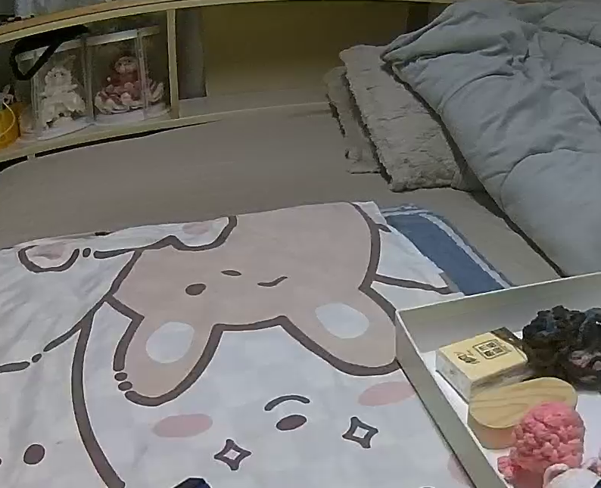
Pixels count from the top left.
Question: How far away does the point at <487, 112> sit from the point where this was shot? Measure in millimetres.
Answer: 831

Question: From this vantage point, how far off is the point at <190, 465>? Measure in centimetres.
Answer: 39.0

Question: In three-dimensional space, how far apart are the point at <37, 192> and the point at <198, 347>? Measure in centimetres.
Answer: 61.8

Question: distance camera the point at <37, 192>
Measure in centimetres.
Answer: 95.9

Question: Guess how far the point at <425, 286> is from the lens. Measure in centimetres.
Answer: 58.7

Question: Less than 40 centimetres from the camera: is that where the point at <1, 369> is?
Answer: No

